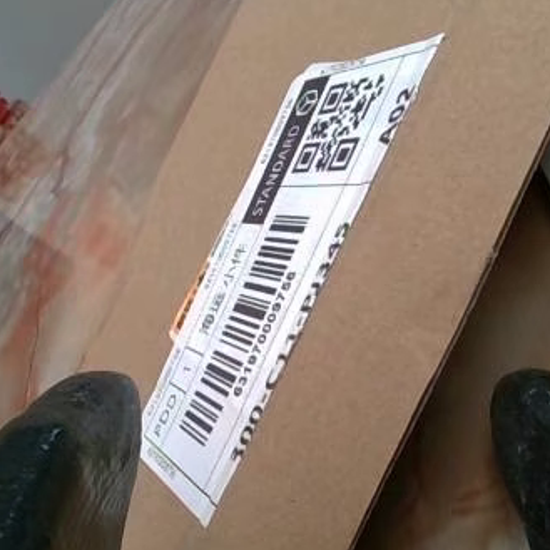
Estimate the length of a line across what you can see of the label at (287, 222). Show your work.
Physical size: about 10.6 cm
Edge pixels: (164, 484), (366, 58)
Size in the image = sqrt((366 - 164)^2 + (484 - 58)^2) = 471 px
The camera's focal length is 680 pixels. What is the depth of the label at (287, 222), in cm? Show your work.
Distance = focal length * physical size / size in the image = 680 * 10.6 / 471 = 15.3 cm
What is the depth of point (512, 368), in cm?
11.3
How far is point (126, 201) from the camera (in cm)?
30.9
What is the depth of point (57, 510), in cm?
6.4
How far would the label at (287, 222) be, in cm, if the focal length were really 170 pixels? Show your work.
Distance = focal length * physical size / size in the image = 170 * 10.6 / 471 = 3.8 cm
